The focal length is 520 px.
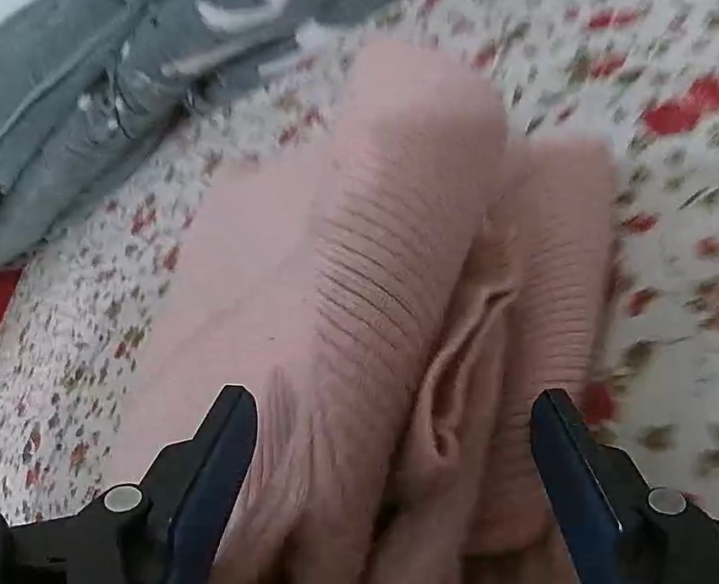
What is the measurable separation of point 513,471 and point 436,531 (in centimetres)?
2.5

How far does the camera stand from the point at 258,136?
44.3 centimetres

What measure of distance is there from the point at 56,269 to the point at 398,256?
2.471 feet

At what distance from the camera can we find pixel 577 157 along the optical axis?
159 mm

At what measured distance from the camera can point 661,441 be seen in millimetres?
115

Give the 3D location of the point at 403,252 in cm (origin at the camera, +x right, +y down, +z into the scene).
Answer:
(1.0, -0.9, 11.5)

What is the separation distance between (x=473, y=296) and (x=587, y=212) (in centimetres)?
5.4

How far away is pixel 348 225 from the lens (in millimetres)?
116

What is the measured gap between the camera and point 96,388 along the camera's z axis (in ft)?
1.268

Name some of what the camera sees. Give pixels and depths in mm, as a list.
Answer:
- pink garment [382,279]: 114 mm

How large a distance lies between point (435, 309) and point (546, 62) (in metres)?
0.191

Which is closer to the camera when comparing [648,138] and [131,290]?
[648,138]

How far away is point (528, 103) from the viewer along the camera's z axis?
23.1cm

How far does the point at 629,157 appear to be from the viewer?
171 millimetres

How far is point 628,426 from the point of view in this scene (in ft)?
0.407

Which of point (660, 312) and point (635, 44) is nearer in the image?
point (660, 312)

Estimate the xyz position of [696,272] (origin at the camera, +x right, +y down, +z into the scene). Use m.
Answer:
(0.097, -0.005, 0.129)

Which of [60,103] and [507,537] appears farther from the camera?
[60,103]
